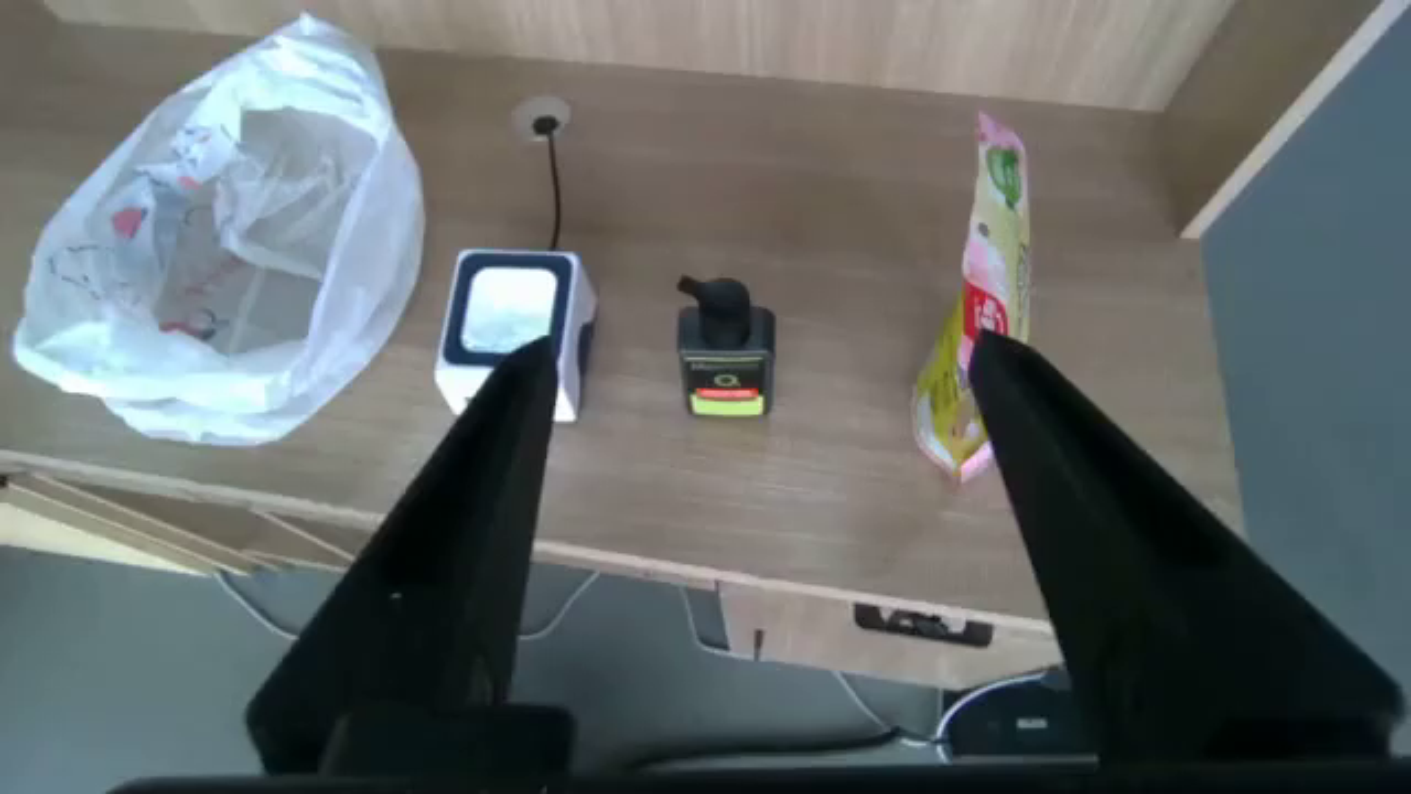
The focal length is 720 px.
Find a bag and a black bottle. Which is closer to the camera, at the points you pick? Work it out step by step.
Bag: pixel (228, 254), depth ≈ 61.2 cm
Black bottle: pixel (722, 327), depth ≈ 45.1 cm
Compare the depths: 45.1 < 61.2
Closer: black bottle
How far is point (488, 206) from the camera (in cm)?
63.7
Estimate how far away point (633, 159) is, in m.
0.65
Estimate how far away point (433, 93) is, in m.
0.69
